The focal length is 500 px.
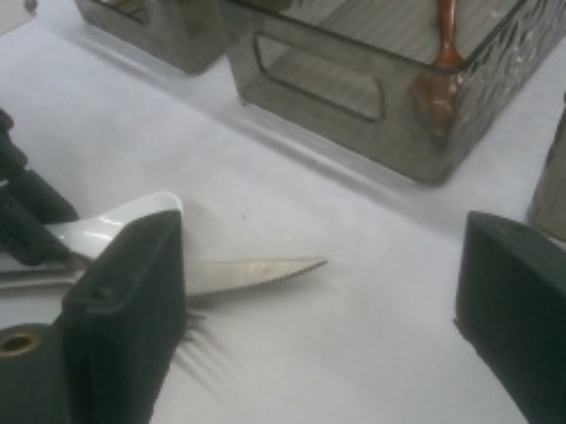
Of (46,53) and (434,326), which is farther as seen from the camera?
(46,53)

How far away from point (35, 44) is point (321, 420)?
382 millimetres

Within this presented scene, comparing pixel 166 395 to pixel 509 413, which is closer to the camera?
pixel 509 413

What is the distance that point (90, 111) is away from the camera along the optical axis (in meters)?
0.349

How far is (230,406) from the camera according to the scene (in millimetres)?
211

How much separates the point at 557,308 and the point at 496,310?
0.053 ft

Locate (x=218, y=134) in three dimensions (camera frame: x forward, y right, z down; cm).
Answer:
(31.6, -4.1, -4.9)

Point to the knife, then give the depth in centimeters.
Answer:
(250,276), 23.7 centimeters

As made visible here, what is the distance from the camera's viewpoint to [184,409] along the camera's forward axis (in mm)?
214

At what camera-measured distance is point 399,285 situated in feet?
0.768

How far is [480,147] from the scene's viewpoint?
27.7cm

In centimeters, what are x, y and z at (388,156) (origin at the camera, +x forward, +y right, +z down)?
(26.8, 5.6, -3.0)

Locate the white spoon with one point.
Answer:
(118,223)

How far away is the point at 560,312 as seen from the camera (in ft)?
0.234

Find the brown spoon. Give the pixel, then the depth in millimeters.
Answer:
[445,44], 323 millimeters

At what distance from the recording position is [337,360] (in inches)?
8.54

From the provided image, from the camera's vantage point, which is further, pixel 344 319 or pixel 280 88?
pixel 280 88

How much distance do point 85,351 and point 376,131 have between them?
21.6 cm

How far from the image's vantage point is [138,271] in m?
0.073

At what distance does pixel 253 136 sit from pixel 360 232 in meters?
0.099
